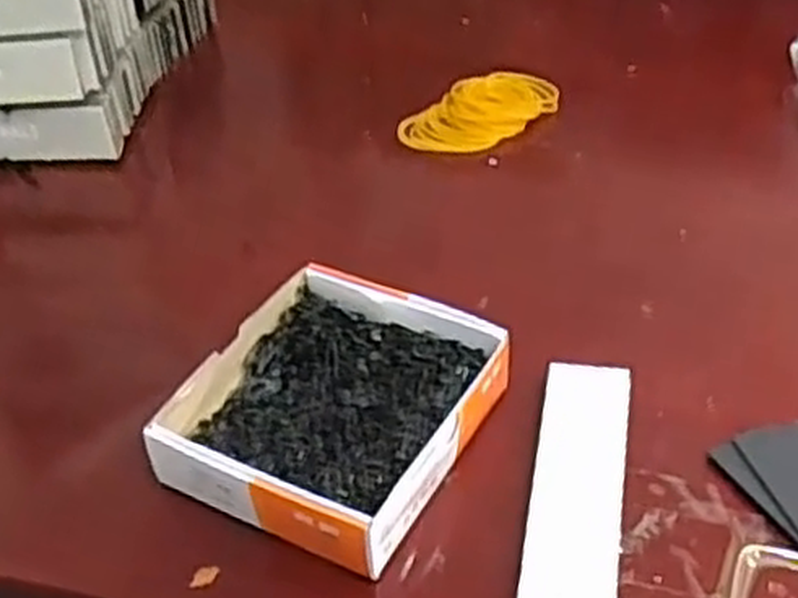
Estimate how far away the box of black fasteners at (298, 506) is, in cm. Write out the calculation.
Edges: (210, 354), (453, 467)
Actual size ≈ 10.4 cm
Apparent size = sqrt((453 - 210)^2 + (467 - 354)^2) = 268 px
Focal length ≈ 1020 px
Distance from the camera = focal length * actual size / apparent size = 1020 * 10.4 / 268 = 39.6 cm
